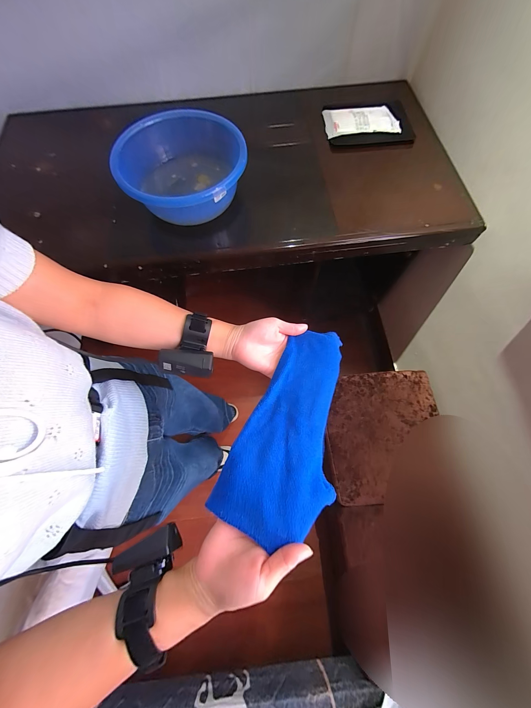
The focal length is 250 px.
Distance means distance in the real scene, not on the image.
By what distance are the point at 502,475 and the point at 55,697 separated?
1.12 meters

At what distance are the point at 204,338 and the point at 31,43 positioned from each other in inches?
46.27

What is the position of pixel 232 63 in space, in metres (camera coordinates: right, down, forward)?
(-0.102, -0.907, 0.772)

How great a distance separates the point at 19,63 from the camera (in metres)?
0.78

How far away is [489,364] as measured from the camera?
0.80 m

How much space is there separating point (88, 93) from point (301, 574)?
196.9cm

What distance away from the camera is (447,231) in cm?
66.3

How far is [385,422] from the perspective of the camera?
2.860 ft

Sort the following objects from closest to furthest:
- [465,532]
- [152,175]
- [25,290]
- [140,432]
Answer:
[25,290] → [140,432] → [152,175] → [465,532]

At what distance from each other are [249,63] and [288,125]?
258mm

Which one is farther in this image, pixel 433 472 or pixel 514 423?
pixel 433 472

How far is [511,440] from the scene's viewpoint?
782mm

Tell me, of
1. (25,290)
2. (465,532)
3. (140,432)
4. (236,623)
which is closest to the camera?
(25,290)

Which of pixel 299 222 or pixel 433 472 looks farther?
pixel 299 222

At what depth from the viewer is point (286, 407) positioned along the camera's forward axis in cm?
33.0

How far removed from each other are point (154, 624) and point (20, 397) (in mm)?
237

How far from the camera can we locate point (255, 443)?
294mm

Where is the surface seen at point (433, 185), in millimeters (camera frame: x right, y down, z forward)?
(489, -489, 718)

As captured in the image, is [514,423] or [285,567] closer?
[285,567]

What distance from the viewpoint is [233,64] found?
77.6 cm

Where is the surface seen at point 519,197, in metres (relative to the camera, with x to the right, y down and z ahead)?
(0.638, -0.394, 0.622)

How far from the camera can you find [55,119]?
0.87m

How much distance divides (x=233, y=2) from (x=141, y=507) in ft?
3.81
